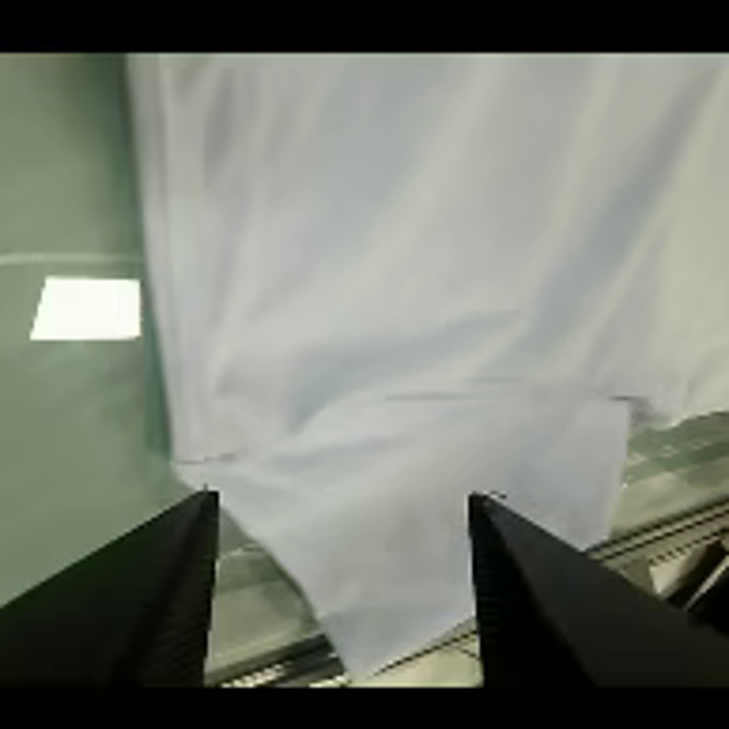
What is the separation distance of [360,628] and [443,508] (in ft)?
0.232

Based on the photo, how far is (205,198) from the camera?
20.9cm

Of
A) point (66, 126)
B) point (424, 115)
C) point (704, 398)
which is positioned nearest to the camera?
point (66, 126)

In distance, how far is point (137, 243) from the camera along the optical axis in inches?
8.17

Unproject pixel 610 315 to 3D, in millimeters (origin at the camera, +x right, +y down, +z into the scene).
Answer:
(99, -20, 366)

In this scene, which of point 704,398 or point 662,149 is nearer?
point 662,149

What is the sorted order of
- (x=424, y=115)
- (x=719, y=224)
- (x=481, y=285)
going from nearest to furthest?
(x=424, y=115), (x=481, y=285), (x=719, y=224)

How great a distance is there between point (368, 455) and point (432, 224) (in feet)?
0.296

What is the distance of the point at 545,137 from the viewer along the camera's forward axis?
0.276 m

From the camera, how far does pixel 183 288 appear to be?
22.2 centimetres

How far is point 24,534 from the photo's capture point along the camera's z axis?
242mm

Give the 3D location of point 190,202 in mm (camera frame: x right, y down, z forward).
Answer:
(-40, -37, 207)

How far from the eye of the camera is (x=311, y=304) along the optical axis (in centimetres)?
25.2

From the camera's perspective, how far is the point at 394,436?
0.320 meters

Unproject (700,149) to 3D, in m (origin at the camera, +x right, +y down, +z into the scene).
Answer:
(0.124, -0.079, 0.336)

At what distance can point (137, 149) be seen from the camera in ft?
0.631

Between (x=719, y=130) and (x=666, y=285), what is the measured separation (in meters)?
0.070

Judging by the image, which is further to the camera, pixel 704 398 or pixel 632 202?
pixel 704 398

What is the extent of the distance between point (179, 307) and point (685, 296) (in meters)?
0.256

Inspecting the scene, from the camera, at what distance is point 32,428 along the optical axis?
0.730 ft

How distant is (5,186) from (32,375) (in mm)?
51

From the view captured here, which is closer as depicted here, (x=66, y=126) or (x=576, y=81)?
(x=66, y=126)

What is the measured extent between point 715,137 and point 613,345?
93 millimetres
